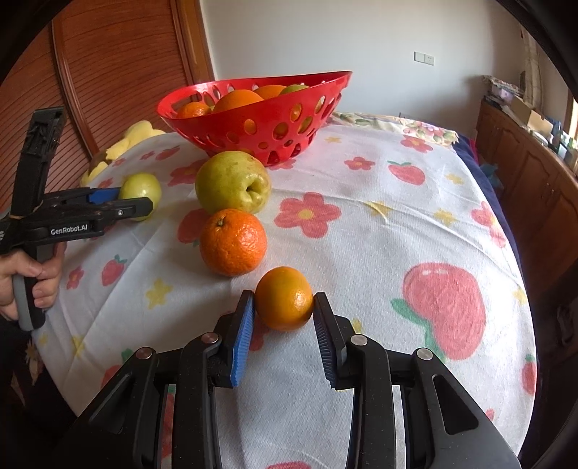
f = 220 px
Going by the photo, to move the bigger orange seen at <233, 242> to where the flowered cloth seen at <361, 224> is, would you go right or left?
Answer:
right
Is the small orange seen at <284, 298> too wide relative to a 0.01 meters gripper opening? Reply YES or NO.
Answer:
YES
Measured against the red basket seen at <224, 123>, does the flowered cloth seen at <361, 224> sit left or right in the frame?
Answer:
right
